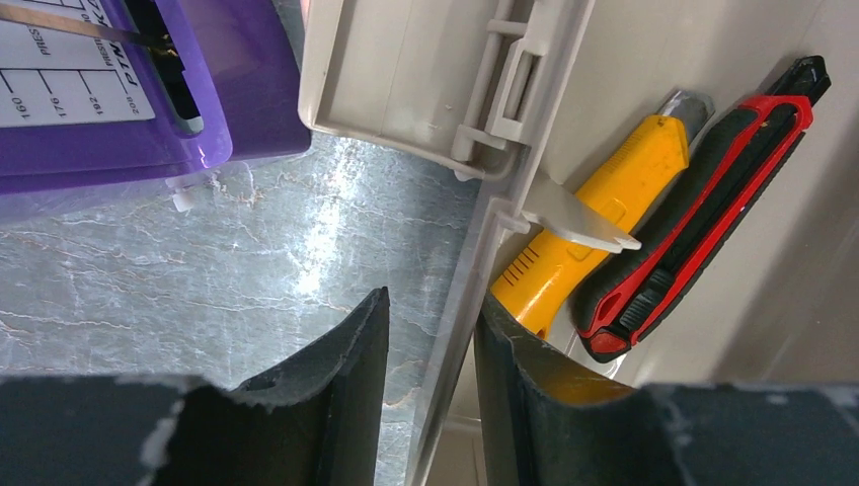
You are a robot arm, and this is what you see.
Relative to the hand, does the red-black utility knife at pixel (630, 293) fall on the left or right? Right.
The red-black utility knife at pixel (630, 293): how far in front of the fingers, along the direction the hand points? Around 0.025 meters.
